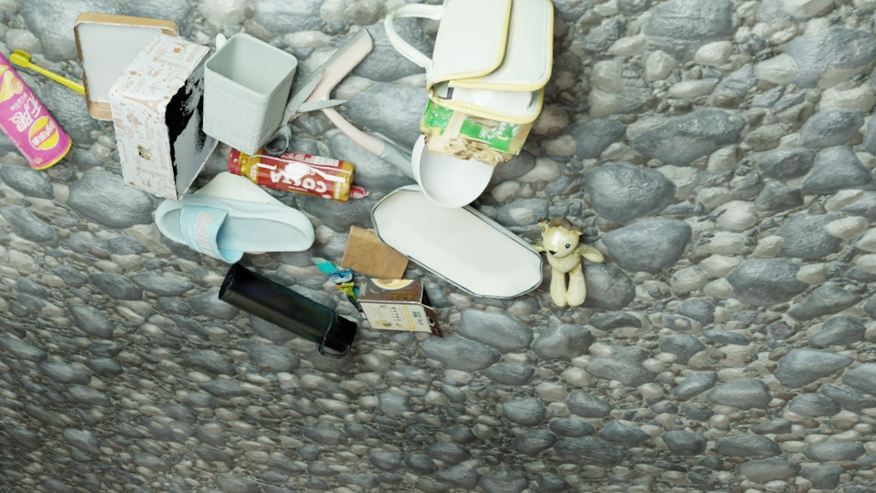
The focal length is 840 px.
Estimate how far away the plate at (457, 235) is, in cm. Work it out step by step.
Edges: (381, 200), (537, 287)
Actual size: about 25.9 cm
Size in the image = sqrt((537 - 381)^2 + (287 - 200)^2) = 179 px
Distance from the camera = focal length * actual size / size in the image = 840 * 25.9 / 179 = 121.5 cm
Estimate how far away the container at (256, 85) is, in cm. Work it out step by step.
Edges: (265, 42), (220, 141)
Actual size: about 13.6 cm
Size in the image = sqrt((265 - 220)^2 + (141 - 42)^2) = 109 px
Distance from the camera = focal length * actual size / size in the image = 840 * 13.6 / 109 = 104.8 cm
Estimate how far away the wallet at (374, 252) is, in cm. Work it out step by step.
Edges: (346, 246), (408, 263)
Actual size: about 10.2 cm
Size in the image = sqrt((408 - 346)^2 + (263 - 246)^2) = 64 px
Distance from the camera = focal length * actual size / size in the image = 840 * 10.2 / 64 = 133.9 cm
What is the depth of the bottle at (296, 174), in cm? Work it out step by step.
Edges: (227, 165), (365, 191)
Actual size: about 19.8 cm
Size in the image = sqrt((365 - 227)^2 + (191 - 165)^2) = 140 px
Distance from the camera = focal length * actual size / size in the image = 840 * 19.8 / 140 = 118.8 cm
